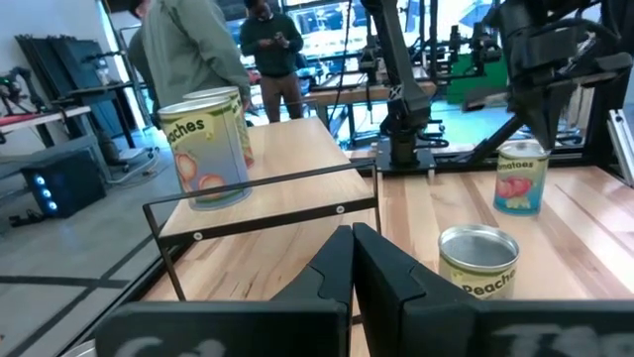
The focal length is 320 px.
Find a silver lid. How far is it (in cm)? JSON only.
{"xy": [476, 246], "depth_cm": 29.6}
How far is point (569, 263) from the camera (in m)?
0.388
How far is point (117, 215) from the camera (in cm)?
260.6
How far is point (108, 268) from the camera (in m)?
1.922
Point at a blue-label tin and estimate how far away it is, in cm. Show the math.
Pixel: (522, 158)
Opposite edges: (517, 215), (525, 142)
Span in pixels = sqrt((525 - 517)**2 + (215 - 142)**2) = 73 px
Real span ~ 11.2 cm
Depth = focal length * real span / span in pixels = 320 * 11.2 / 73 = 49.1 cm
